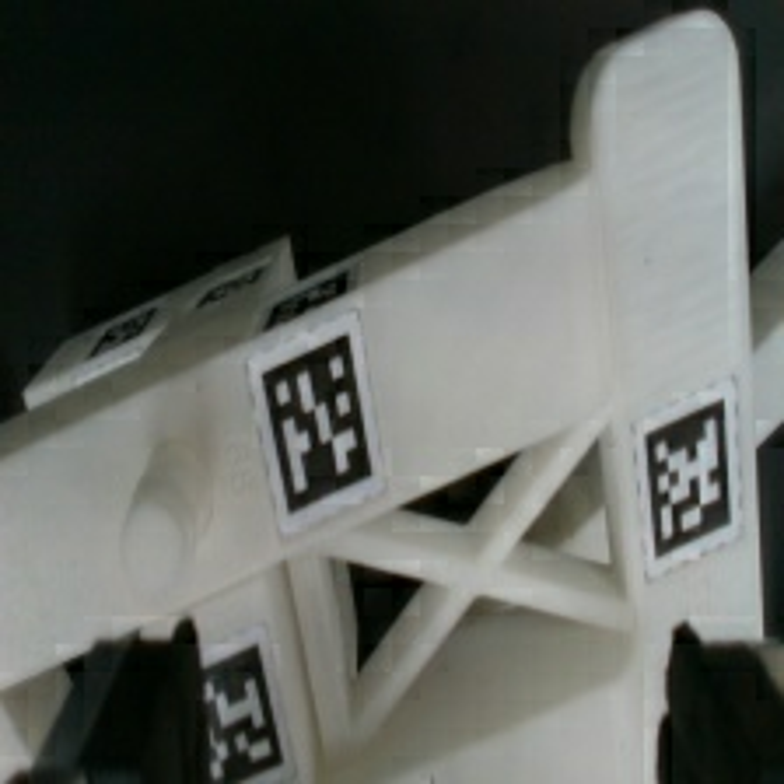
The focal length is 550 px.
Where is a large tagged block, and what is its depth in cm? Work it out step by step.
Pixel: (568, 344)
Opposite edges: (50, 399), (750, 399)
Apparent span = 750 - 50 = 700 px
Physical span ≈ 16.9 cm
Distance from the camera = focal length × physical span / apparent span = 550 × 16.9 / 700 = 13.3 cm
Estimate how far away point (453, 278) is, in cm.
11.9
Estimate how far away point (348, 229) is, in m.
0.215
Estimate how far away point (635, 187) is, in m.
0.125
